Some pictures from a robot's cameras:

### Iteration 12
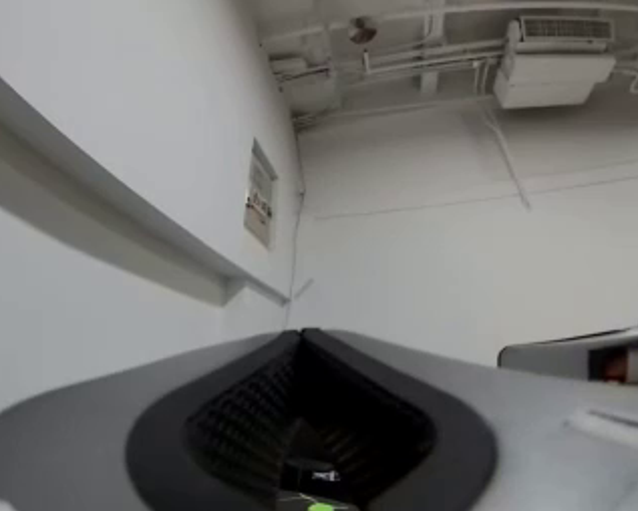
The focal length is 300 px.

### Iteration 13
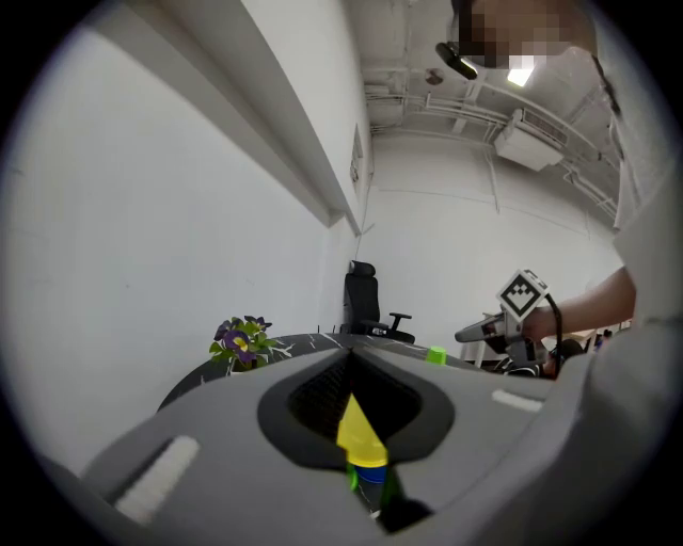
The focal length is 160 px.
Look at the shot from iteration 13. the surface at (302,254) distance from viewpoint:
87 centimetres
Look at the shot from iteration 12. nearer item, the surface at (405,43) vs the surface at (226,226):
the surface at (226,226)
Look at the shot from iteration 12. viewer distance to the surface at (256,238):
163 centimetres
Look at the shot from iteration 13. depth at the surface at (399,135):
183 centimetres
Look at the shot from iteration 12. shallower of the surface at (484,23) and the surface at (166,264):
the surface at (166,264)
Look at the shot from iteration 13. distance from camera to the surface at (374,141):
191 centimetres
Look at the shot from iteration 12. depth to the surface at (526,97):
203 centimetres
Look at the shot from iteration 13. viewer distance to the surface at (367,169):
173 centimetres
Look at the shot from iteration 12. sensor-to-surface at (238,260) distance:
130 centimetres
